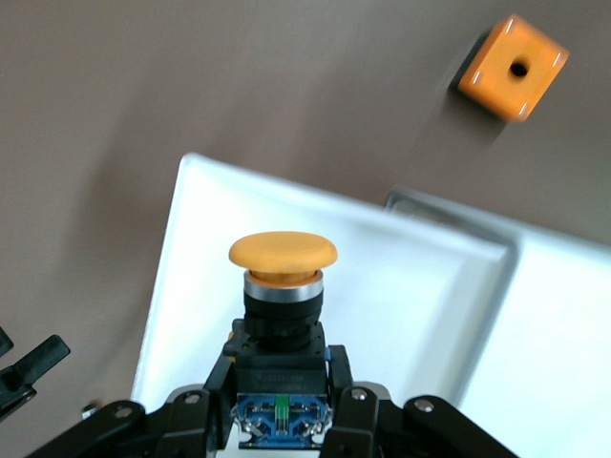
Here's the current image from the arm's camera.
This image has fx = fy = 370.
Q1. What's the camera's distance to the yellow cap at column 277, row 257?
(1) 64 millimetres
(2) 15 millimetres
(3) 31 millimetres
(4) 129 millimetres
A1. 4

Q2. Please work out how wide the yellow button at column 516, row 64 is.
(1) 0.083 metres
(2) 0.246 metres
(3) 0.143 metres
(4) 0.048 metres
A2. 1

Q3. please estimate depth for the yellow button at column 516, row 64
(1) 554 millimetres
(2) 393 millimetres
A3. 2

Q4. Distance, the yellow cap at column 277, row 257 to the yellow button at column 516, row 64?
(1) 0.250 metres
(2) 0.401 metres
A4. 2

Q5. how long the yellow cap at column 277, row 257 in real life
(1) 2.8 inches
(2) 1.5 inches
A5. 2

